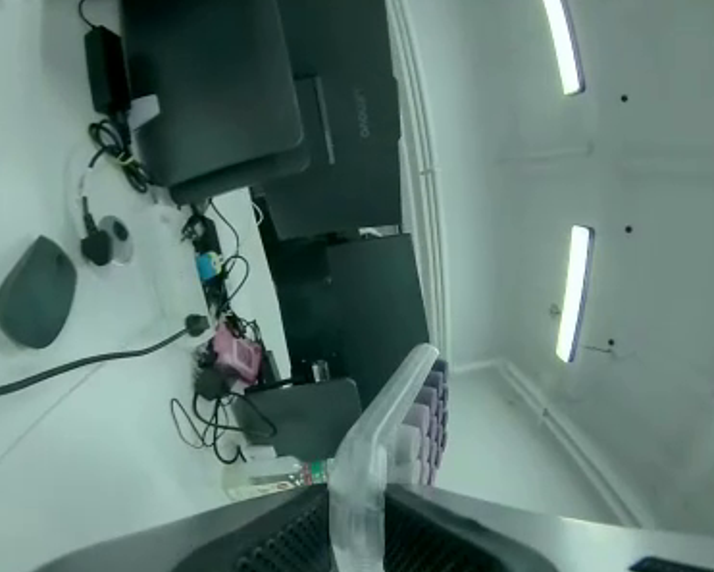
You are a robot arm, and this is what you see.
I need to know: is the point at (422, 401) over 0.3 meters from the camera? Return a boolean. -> false
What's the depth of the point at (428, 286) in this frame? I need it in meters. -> 3.32 meters
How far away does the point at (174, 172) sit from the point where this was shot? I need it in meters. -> 0.38 meters
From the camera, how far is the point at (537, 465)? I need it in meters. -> 2.18 meters
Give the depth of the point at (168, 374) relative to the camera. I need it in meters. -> 0.34 meters
